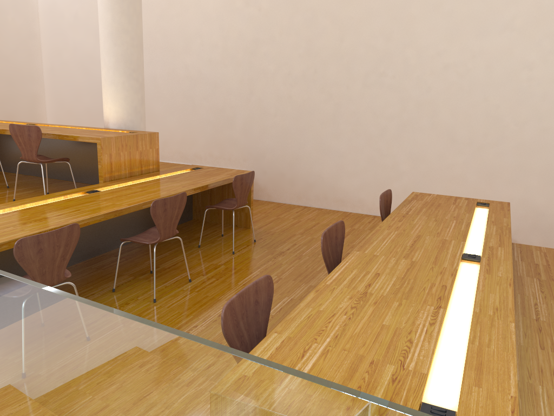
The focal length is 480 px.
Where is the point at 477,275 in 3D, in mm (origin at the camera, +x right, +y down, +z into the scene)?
(950, 319, 2273)

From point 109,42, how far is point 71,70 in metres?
3.01

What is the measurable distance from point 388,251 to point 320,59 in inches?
147

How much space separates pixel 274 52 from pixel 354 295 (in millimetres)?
4567

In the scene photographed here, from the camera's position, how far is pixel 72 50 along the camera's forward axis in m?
7.25

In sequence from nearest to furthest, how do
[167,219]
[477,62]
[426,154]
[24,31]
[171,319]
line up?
1. [171,319]
2. [167,219]
3. [477,62]
4. [426,154]
5. [24,31]

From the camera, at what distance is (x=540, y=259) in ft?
11.3

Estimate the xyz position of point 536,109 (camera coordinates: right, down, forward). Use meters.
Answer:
(2.62, -0.99, 4.84)

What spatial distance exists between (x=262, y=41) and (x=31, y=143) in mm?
3058

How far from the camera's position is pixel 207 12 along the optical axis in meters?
6.17

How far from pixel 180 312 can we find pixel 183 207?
2.44 ft

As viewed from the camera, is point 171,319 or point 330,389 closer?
point 330,389

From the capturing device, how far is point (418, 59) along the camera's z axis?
5.21 m

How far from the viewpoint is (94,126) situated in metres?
7.36

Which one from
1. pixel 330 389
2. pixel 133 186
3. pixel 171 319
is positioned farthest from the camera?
pixel 133 186

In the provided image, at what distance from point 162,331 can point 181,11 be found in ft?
19.4

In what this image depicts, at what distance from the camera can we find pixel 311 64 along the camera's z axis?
225 inches

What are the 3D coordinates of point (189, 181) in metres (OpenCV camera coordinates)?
(-0.77, -0.23, 4.25)

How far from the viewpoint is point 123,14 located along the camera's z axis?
4712 millimetres

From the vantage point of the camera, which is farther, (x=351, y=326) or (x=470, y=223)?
(x=470, y=223)

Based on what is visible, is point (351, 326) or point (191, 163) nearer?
point (351, 326)

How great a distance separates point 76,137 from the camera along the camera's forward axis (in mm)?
4138

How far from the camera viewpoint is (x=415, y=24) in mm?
5159
